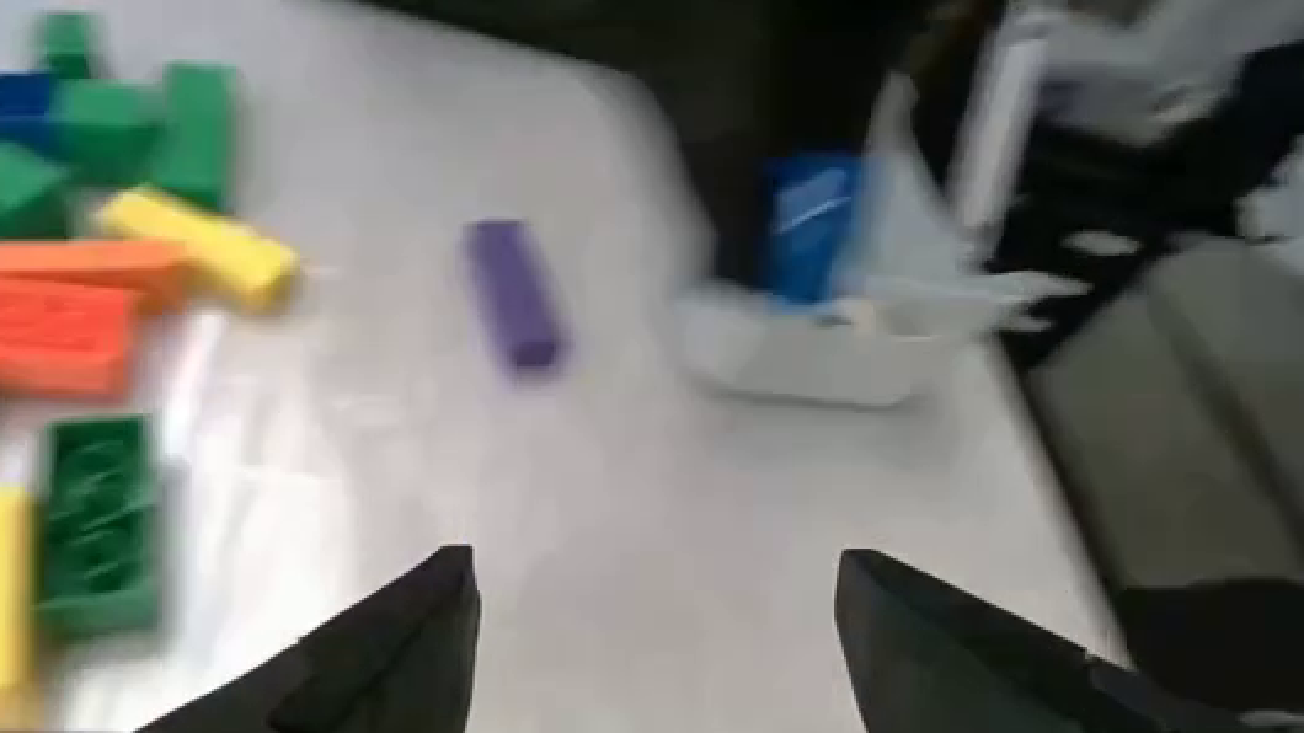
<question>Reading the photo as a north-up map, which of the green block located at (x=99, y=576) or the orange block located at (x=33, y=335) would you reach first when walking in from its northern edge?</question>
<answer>the orange block</answer>
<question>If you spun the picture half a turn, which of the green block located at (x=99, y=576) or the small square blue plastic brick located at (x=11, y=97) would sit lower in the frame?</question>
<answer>the small square blue plastic brick</answer>
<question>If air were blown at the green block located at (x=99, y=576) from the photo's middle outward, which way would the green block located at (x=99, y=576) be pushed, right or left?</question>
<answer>left</answer>
